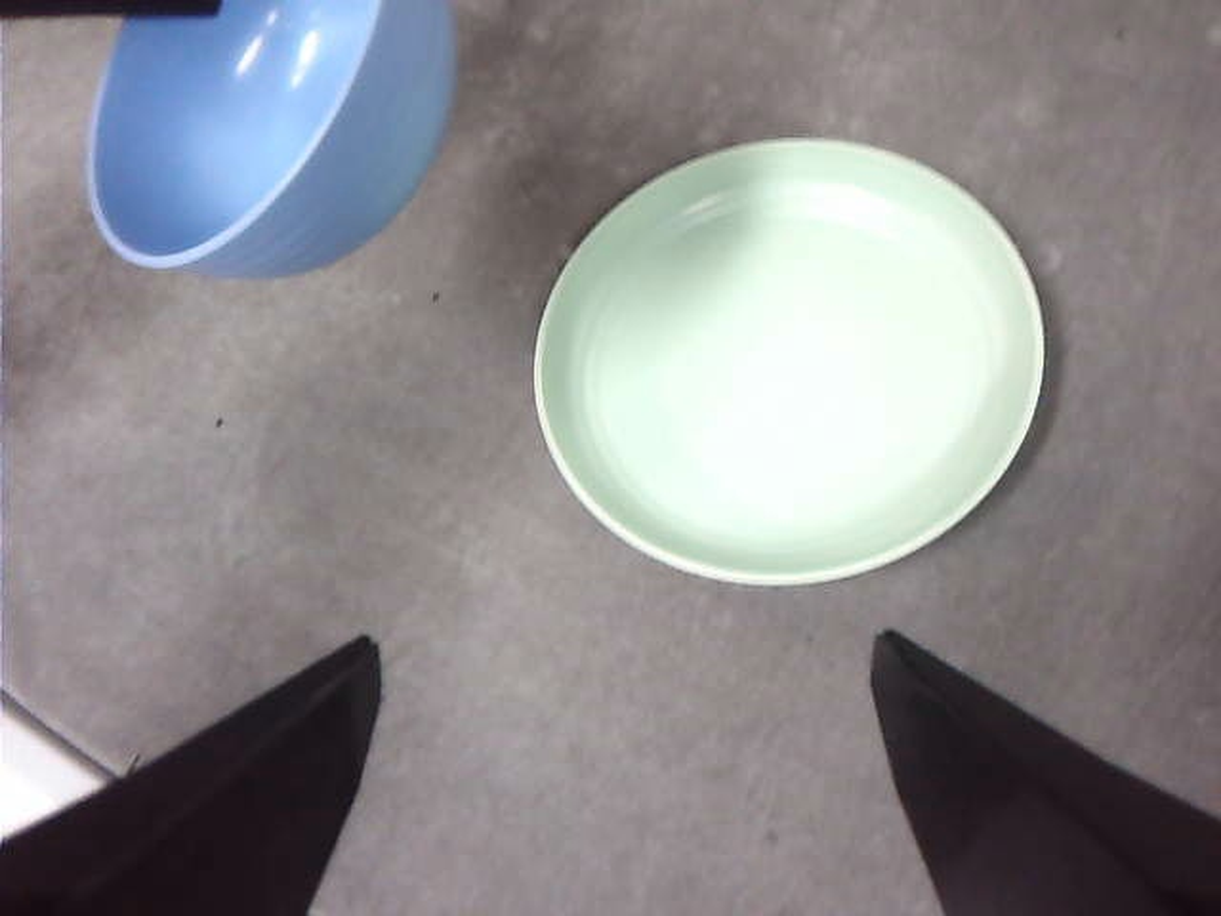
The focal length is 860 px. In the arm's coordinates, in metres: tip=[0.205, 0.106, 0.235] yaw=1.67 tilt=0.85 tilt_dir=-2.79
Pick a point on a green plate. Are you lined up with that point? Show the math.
Green plate: at (790, 353)
Spot straight below the gripper: (779, 788)
Gap right in the image ≈ 0.017 m
Gap up in the image ≈ 0.170 m
Image right, in the arm's axes = (cos(yaw), sin(yaw)) = (cos(1.67), sin(1.67)) = (-0.099, 0.995)
Image up, in the arm's axes = (-sin(yaw), cos(yaw)) = (-0.995, -0.099)
Move = gap right × image right + gap up × image up = 0.017 × (-0.099, 0.995) + 0.170 × (-0.995, -0.099) = (-0.171, 0.000) m
New position = tip + move = (0.205, 0.106) + (-0.171, 0.000) = (0.034, 0.106) m
Distance to move = √((-0.171)² + 0.000²) = 0.171 m
Lined up (within 0.02 m)? 0.171 ≥ 0.02, so no
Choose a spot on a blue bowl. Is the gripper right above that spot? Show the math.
Blue bowl: at (269, 132)
Spot straight below the gripper: (779, 788)
Gap right in the image ≈ -0.162 m
Gap up in the image ≈ 0.220 m
Image right, in the arm's axes = (cos(yaw), sin(yaw)) = (cos(1.67), sin(1.67)) = (-0.099, 0.995)
Image up, in the arm's axes = (-sin(yaw), cos(yaw)) = (-0.995, -0.099)
Move = gap right × image right + gap up × image up = -0.162 × (-0.099, 0.995) + 0.220 × (-0.995, -0.099) = (-0.203, -0.183) m
New position = tip + move = (0.205, 0.106) + (-0.203, -0.183) = (0.002, -0.077) m
Distance to move = √((-0.203)² + (-0.183)²) = 0.273 m
Lined up (within 0.02 m)? 0.273 ≥ 0.02, so no
